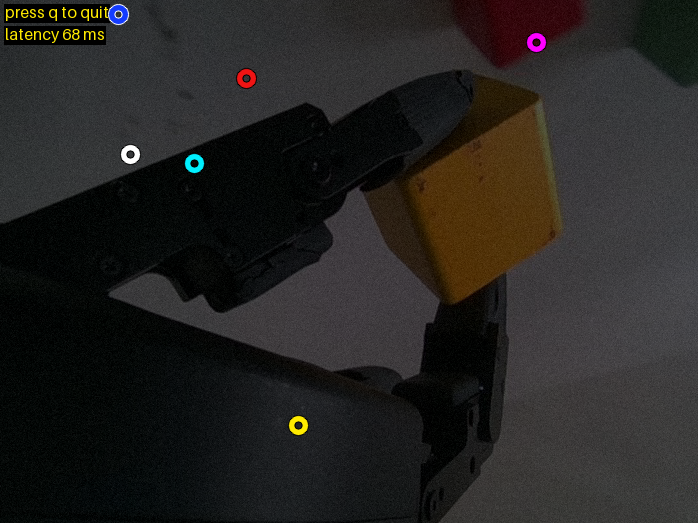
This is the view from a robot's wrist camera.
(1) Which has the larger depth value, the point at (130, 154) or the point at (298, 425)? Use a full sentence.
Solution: Of the point at (130, 154) and the point at (298, 425), the one farther from the camera is the point at (130, 154).
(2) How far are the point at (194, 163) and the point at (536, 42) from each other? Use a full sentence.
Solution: Taking depth into account, the point at (194, 163) and the point at (536, 42) are 7.9 inches apart.
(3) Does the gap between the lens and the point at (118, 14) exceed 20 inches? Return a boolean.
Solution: false
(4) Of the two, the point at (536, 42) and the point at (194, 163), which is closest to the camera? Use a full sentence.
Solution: Of the point at (536, 42) and the point at (194, 163), the camera is closer to the point at (194, 163).
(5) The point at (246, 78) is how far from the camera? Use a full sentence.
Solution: The range from the camera to the point at (246, 78) is 10.2 inches.
